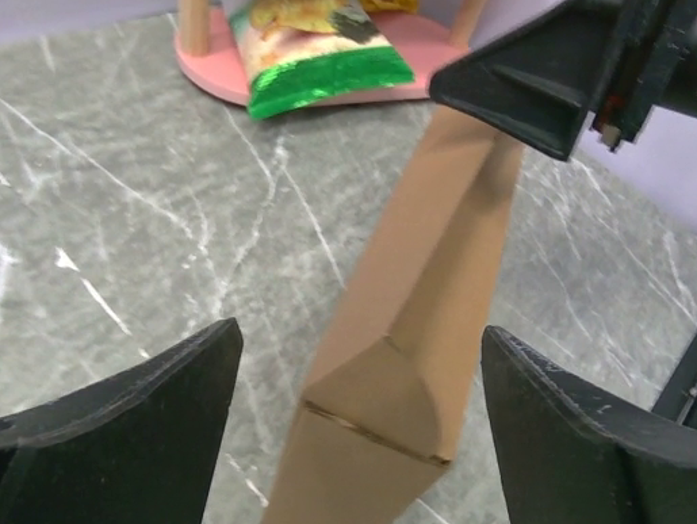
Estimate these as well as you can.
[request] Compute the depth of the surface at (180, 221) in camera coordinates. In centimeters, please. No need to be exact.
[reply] I'd estimate 48 cm.
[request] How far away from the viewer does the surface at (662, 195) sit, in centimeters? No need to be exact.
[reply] Roughly 70 cm from the viewpoint.
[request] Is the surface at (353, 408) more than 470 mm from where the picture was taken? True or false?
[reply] false
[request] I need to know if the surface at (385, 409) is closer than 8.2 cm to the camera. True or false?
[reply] false
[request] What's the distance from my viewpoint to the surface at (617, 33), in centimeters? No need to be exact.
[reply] Close to 20 cm.
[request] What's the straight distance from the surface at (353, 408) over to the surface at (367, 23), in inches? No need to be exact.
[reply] It comes to 19 in.
